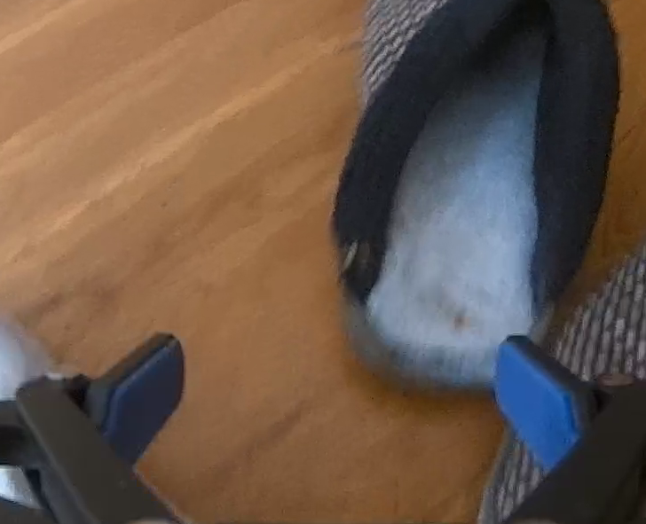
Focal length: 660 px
<question>Which has the larger depth value, the surface at (220, 120) or the surface at (429, 410)?</question>
<answer>surface at (220, 120)</answer>
<question>How far is the surface at (415, 474) from where the picture was taken in meters?</question>
<answer>0.195</answer>
<question>For this image, determine the depth of the surface at (3, 291). Measure in meters.</question>
<answer>0.220</answer>
<question>From this vantage point, how far off is the surface at (135, 191) in meters?</question>
<answer>0.236</answer>
<question>How far from the surface at (141, 19) is the surface at (3, 291) in meters?</question>
<answer>0.139</answer>
<question>I want the depth gap: how far behind the surface at (285, 199) is the surface at (141, 19) in meters?</question>
<answer>0.040</answer>
<question>how far between the surface at (220, 120) and the surface at (415, 474)
Measure in meters.</question>
<answer>0.152</answer>
<question>Determine the distance from the surface at (135, 191) to the surface at (429, 410). Measure in meters.</question>
<answer>0.131</answer>
